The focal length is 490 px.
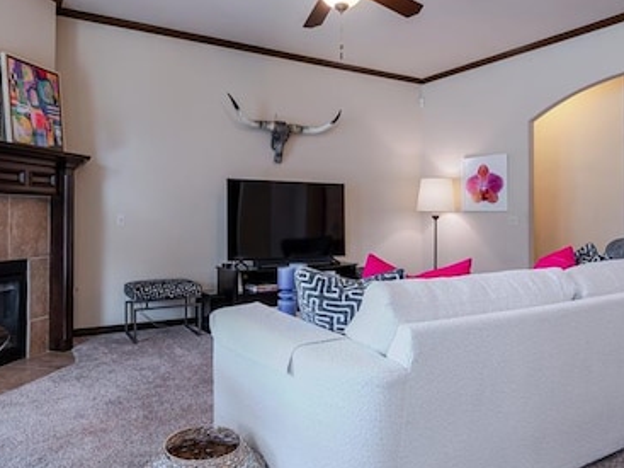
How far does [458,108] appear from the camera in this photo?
5777 millimetres

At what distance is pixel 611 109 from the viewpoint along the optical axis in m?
5.39

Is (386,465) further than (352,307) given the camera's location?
No

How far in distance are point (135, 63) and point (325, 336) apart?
371cm

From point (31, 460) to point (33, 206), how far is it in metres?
2.09

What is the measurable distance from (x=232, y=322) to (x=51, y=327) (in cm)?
260

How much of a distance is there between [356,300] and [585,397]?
103 cm

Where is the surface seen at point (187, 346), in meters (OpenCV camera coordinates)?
(-1.01, 0.90, 4.02)

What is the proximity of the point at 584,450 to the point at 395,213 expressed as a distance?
4.15m

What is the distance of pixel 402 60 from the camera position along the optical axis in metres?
5.43

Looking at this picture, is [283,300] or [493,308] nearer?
[493,308]

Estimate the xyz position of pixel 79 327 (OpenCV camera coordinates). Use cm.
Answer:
(-202, 80, 426)

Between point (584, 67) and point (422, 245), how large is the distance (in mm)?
2682

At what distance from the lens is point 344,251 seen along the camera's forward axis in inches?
215

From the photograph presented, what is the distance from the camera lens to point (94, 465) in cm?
214

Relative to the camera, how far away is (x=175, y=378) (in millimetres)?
3267

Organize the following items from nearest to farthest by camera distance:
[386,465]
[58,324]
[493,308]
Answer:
1. [386,465]
2. [493,308]
3. [58,324]

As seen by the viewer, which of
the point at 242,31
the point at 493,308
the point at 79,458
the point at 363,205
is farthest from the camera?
the point at 363,205

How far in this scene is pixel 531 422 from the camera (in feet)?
6.06

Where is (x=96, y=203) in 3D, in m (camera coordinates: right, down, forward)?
(-1.91, -0.28, 4.29)

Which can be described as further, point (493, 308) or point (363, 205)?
point (363, 205)

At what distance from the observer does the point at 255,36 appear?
469 centimetres

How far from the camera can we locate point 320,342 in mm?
1626
